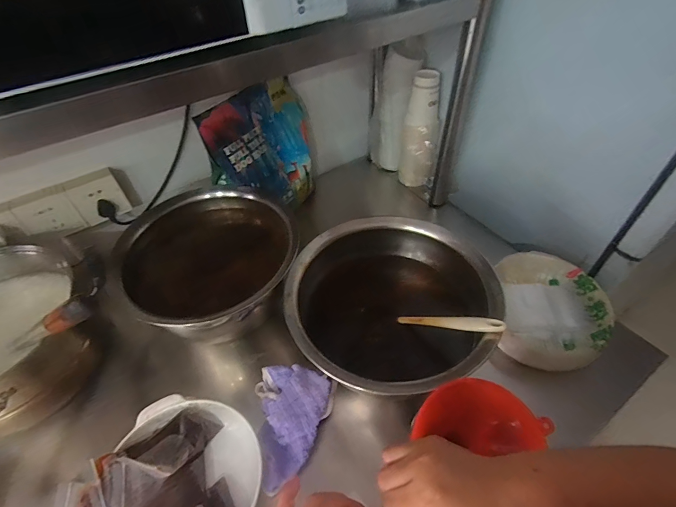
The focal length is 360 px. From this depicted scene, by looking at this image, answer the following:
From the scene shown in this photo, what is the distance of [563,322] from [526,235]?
259mm

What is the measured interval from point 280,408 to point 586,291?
576 millimetres

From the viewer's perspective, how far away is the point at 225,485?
507 mm

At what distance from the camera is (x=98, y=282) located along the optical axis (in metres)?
0.565

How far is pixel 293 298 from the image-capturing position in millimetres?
543

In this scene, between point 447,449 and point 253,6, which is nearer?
point 447,449

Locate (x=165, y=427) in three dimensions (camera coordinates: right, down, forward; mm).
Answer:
(-258, 260, 544)

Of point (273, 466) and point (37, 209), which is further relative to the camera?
point (37, 209)

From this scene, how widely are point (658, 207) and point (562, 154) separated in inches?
6.53

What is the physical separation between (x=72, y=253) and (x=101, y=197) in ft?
0.522

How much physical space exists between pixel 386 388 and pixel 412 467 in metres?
0.166

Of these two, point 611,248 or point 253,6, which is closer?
point 253,6

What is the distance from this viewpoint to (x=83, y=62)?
66.4 cm

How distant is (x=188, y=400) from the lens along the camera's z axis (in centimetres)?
56.4

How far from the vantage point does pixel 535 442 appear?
17.22 inches

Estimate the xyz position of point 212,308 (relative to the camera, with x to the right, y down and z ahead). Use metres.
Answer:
(-0.200, 0.088, 0.580)

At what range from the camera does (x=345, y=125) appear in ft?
3.268

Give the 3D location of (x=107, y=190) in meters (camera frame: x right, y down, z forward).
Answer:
(-0.450, -0.122, 0.710)

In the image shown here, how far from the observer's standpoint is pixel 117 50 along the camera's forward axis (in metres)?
0.669

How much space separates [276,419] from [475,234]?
0.610 m

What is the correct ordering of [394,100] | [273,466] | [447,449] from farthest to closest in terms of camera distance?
1. [394,100]
2. [273,466]
3. [447,449]

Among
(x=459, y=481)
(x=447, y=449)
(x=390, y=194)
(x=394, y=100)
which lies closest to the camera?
(x=459, y=481)

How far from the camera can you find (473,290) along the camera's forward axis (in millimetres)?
574
